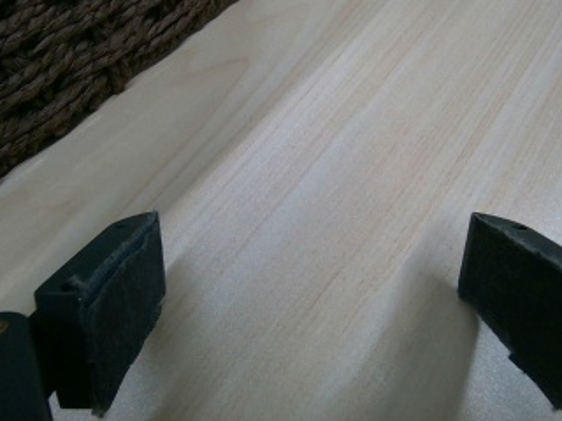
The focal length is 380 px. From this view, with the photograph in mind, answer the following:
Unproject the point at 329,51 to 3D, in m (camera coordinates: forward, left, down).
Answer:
(0.148, -0.019, -0.062)

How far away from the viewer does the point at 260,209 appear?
0.115 m

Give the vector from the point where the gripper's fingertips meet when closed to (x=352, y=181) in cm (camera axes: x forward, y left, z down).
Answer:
(0.7, -1.3, -1.7)

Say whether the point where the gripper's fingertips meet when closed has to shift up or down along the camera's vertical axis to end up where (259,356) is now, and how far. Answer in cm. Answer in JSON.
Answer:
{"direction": "down", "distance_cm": 2.9}

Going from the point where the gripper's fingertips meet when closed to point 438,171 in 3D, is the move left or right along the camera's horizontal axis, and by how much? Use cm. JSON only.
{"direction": "right", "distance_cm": 4.1}

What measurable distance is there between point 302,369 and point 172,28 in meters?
0.122

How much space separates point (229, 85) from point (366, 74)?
0.167 ft

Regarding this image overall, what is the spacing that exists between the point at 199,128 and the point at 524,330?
106mm

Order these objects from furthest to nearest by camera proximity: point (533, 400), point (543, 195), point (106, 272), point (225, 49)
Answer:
point (225, 49) → point (543, 195) → point (533, 400) → point (106, 272)

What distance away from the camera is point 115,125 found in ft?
0.424

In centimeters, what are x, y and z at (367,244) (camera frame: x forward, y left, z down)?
(11.0, -2.5, 1.0)

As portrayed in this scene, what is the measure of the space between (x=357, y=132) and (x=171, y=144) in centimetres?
6.2

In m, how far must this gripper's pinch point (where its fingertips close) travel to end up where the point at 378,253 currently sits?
0.020

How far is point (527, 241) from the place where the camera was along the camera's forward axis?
7.4 centimetres

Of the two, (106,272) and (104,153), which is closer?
(106,272)

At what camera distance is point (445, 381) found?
0.094 meters

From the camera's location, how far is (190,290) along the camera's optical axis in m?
0.104

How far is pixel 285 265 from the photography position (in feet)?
0.352

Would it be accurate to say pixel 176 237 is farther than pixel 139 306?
Yes

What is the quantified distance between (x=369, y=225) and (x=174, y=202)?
2.33 inches

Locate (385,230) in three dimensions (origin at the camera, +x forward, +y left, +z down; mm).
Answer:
(113, -31, 6)

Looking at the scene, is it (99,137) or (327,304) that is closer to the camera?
(327,304)

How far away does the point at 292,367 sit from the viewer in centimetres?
9.5

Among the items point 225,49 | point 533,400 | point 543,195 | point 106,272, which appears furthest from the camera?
point 225,49

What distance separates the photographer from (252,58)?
145mm

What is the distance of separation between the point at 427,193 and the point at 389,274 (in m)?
0.030

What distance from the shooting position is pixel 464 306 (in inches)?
4.03
